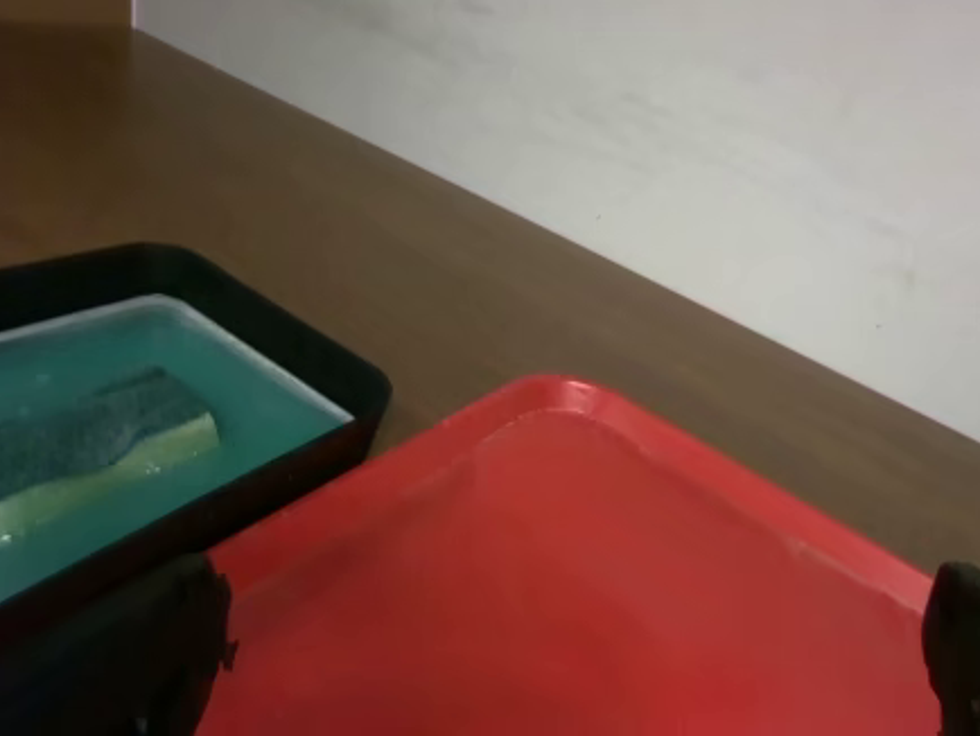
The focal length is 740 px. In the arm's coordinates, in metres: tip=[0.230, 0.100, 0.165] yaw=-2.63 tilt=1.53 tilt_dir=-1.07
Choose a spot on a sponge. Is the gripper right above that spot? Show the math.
Sponge: at (3, 475)
Going straight down, the gripper lands: below the picture
Error right in the picture ≈ -0.180 m
Error up in the picture ≈ 0.146 m
Picture right, in the arm's axes = (cos(yaw), sin(yaw)) = (cos(-2.63), sin(-2.63)) = (-0.872, -0.490)
Picture up, in the arm's axes = (-sin(yaw), cos(yaw)) = (0.490, -0.872)
Move = error right * picture right + error up * picture up = -0.180 * (-0.872, -0.490) + 0.146 * (0.490, -0.872) = (0.228, -0.039) m
Target = tip + move = (0.230, 0.100) + (0.228, -0.039) = (0.458, 0.061) m
Distance to move = sqrt(0.228^2 + (-0.039)^2) = 0.231 m
Lined up (within 0.02 m)? 0.231 >= 0.02, so no
